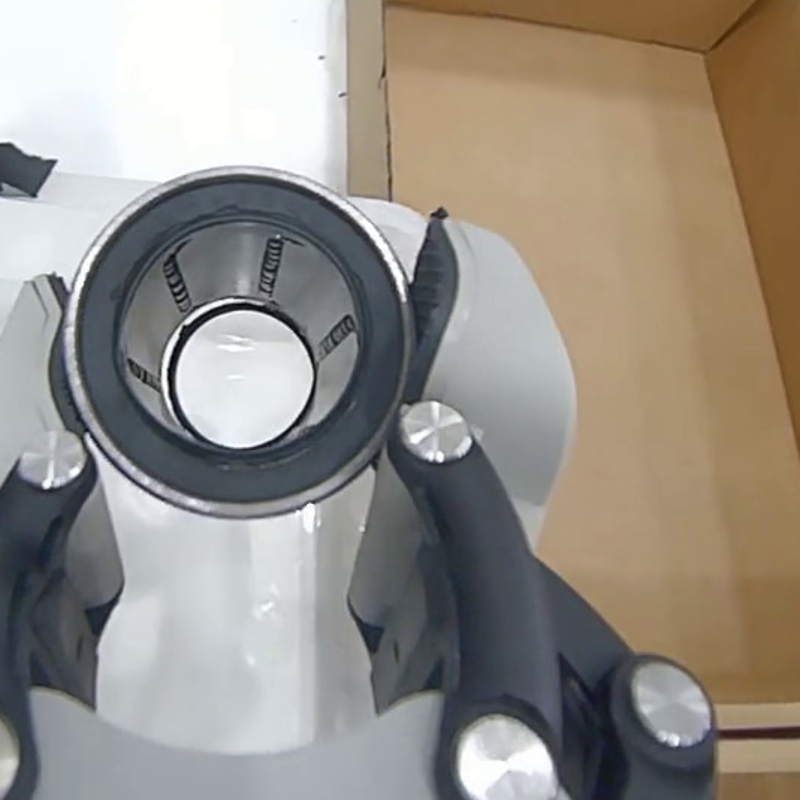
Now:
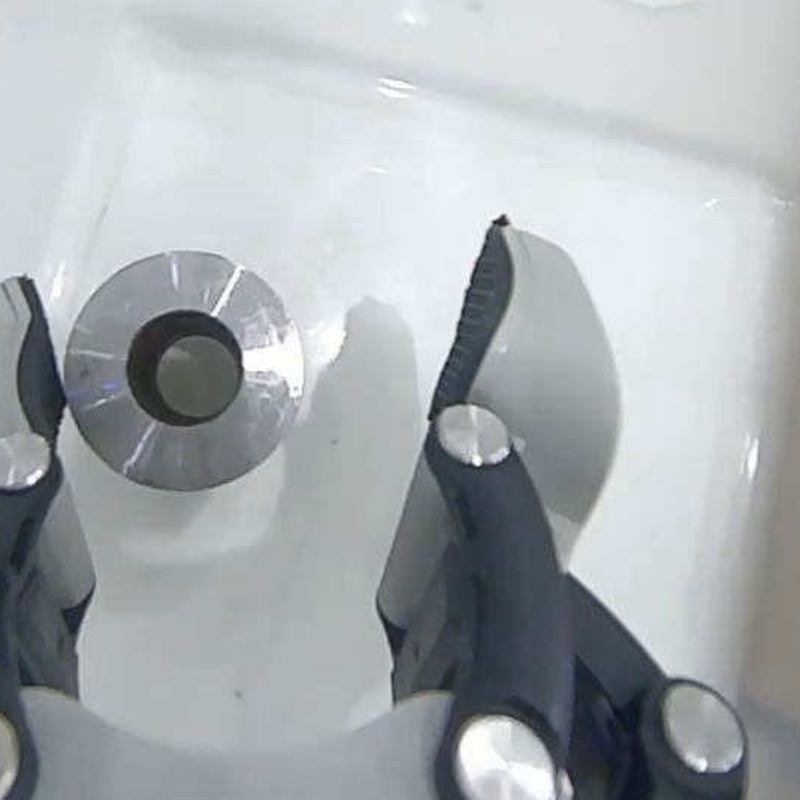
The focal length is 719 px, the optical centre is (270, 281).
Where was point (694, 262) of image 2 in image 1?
[268, 399]
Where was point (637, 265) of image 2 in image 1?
[233, 409]
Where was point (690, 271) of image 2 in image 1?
[266, 405]
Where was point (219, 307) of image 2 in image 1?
out of view
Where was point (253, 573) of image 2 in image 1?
hidden
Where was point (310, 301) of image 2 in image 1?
hidden
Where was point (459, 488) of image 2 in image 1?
on the gripper
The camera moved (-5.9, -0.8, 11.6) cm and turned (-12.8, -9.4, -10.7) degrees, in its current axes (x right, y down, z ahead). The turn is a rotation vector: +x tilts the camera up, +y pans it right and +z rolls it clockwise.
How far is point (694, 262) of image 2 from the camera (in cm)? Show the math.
Match in image 1: (268, 399)
Lens distortion: too large to triangulate
Depth ≈ 16.9 cm
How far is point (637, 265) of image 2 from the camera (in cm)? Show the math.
Match in image 1: (233, 409)
Lens distortion: too large to triangulate
Depth ≈ 16.9 cm
